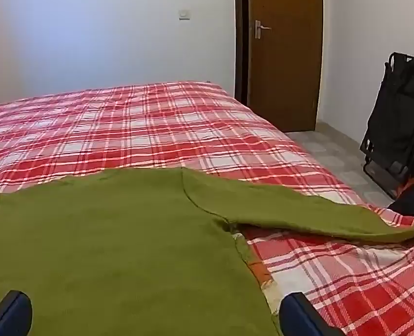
Input: distance from camera to the folded black stroller at (405, 114), in m? Format: JSON
Output: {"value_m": 1.54}
Input: Determine whether the brown door at (283, 16) is positioned at a distance of less than 4.8 m from the camera. Format: JSON
Output: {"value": true}
Input: In this picture, how far from the camera is the point at (7, 125), in m? Format: JSON
Output: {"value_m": 0.87}
Input: what depth is the point at (68, 1) at
(in m) Format: JSON
Output: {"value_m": 1.85}
